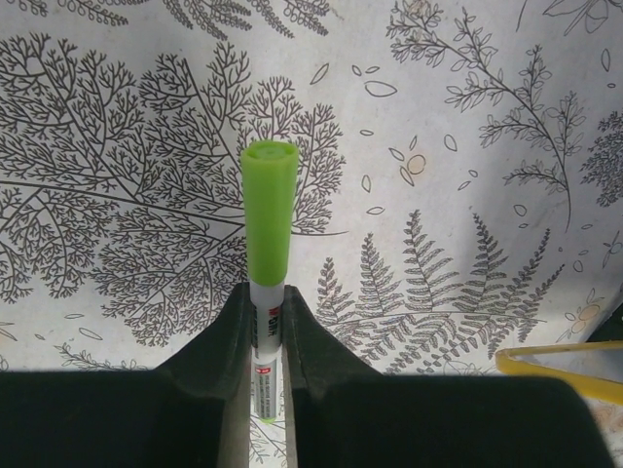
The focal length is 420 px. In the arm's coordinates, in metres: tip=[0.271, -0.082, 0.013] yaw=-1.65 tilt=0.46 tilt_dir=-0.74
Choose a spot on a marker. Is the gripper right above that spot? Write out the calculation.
Marker: at (270, 156)
Spot straight below the gripper: (265, 280)
Offset right in the picture ≈ -0.010 m
Offset up in the picture ≈ 0.061 m
Picture right, in the arm's axes = (cos(yaw), sin(yaw)) = (cos(-1.65), sin(-1.65)) = (-0.079, -0.997)
Picture up, in the arm's axes = (-sin(yaw), cos(yaw)) = (0.997, -0.079)
Move = offset right * picture right + offset up * picture up = -0.010 * (-0.079, -0.997) + 0.061 * (0.997, -0.079) = (0.062, 0.005) m
Goal = tip + move = (0.271, -0.082) + (0.062, 0.005) = (0.333, -0.077) m
Length of the move = sqrt(0.062^2 + 0.005^2) = 0.062 m
Lined up (within 0.02 m)? 0.062 >= 0.02, so no
